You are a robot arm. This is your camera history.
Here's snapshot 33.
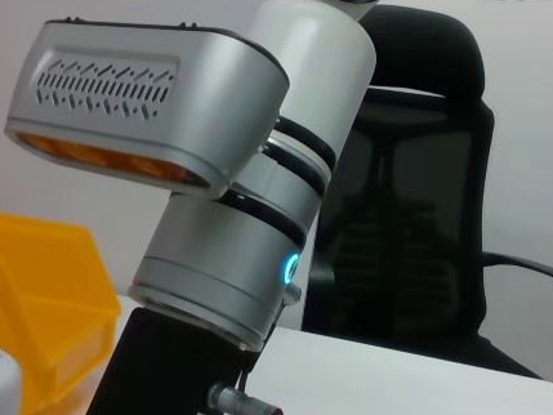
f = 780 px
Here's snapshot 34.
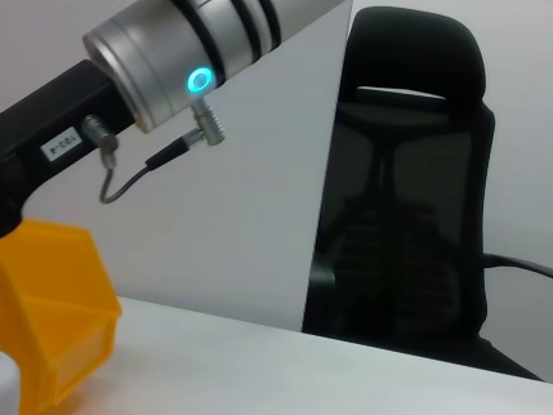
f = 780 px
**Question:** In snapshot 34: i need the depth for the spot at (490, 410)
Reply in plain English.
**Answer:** 2.2 feet, roughly.

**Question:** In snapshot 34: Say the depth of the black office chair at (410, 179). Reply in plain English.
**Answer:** About 6.1 feet from the camera.

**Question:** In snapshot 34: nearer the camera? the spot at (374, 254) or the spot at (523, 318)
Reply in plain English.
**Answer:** The spot at (374, 254), I think.

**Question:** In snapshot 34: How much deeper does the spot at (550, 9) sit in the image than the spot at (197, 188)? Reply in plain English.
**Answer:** Roughly 4.7 feet farther from the camera.

